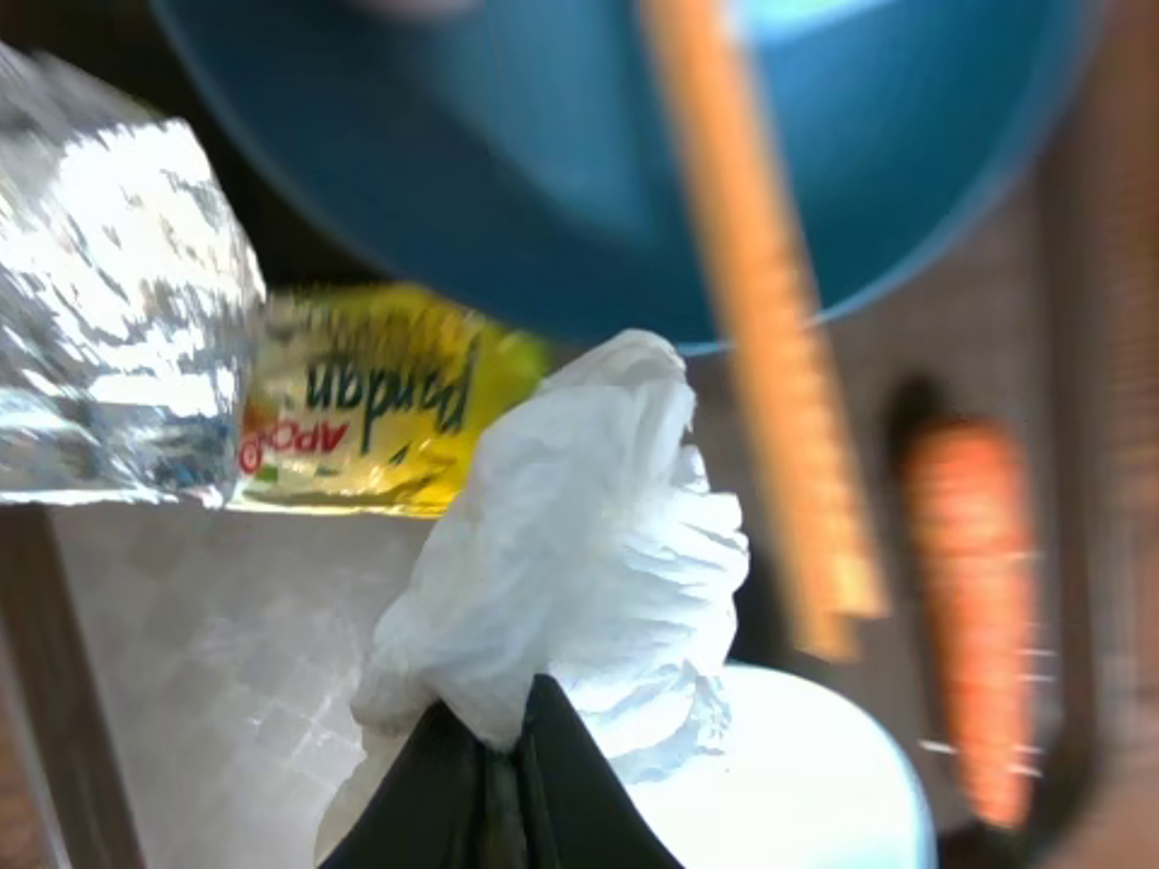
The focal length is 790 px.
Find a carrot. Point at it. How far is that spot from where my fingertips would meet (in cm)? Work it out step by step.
Where the fingertips would meet: at (483, 713), depth ≈ 9.5 cm
Carrot: at (964, 467), depth ≈ 20.6 cm
Ahead = object depth - fingertip depth = 20.6 - 9.5 = 11.1 cm
Right of the fingertips ≈ 12.6 cm
Down from the fingertips ≈ -2.5 cm
Distance = √(ahead² + right² + down²) = √(11.1² + 12.6² + (-2.5)²) = 17.0 cm
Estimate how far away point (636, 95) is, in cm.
19.5
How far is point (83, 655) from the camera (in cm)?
18.2
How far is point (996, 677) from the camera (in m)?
0.221
